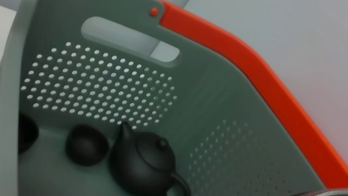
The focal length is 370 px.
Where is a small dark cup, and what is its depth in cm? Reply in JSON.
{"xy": [85, 144], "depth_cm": 41.3}
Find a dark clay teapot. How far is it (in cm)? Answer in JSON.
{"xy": [146, 166], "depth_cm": 40.0}
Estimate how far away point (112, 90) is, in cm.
41.3
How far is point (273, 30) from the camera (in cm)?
48.0
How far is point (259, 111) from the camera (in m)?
0.377
